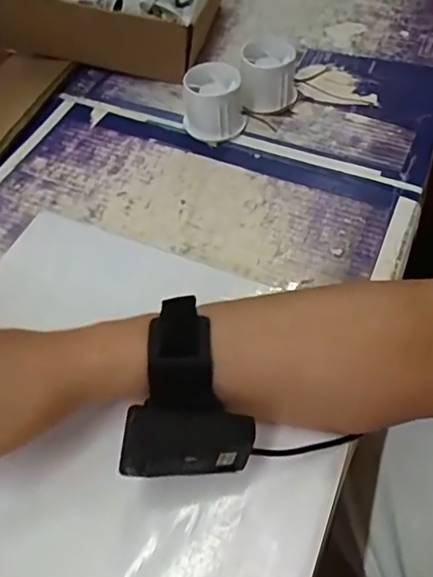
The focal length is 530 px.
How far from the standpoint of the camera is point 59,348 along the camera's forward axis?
12.94 inches

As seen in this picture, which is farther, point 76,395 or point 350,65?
point 350,65

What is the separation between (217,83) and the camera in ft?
1.560

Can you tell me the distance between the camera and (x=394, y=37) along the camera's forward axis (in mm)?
553

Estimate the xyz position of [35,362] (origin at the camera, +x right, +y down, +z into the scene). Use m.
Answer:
(-0.105, 0.042, 0.322)

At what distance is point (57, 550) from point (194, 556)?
8.3 centimetres

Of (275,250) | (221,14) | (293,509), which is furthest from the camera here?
(221,14)

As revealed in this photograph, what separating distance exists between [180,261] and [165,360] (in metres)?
0.132

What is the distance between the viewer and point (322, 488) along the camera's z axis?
33.1cm

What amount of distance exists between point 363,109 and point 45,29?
1.040ft

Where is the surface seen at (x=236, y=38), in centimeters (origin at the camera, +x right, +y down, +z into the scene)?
(2.3, -29.0, 59.1)

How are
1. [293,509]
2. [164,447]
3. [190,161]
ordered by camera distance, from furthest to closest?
1. [190,161]
2. [293,509]
3. [164,447]

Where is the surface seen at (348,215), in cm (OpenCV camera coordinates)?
(10.9, -6.0, 43.0)

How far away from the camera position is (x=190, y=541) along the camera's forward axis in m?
0.320

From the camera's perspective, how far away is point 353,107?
49.6 centimetres

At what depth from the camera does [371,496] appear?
1.527 feet

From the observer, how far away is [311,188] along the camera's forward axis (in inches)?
17.63

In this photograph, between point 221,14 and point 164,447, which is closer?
point 164,447

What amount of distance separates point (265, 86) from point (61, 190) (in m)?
0.209

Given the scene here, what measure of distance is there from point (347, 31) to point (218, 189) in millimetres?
279

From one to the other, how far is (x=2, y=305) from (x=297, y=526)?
0.858ft

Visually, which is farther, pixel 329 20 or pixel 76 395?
pixel 329 20

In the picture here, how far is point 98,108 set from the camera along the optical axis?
0.518m
